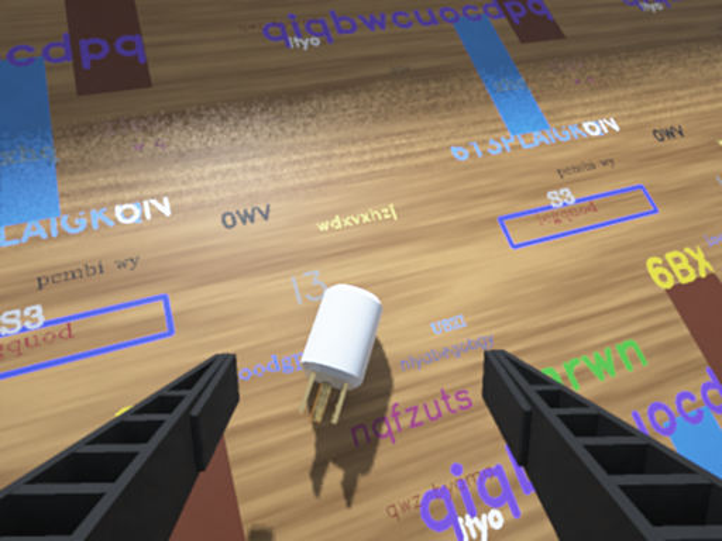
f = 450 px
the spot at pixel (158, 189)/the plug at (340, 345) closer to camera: The plug at (340, 345).
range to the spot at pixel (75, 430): 17.0 cm.
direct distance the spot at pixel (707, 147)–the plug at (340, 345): 27.1 cm.
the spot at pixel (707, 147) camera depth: 28.3 cm.
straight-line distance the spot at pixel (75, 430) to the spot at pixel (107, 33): 20.5 cm.
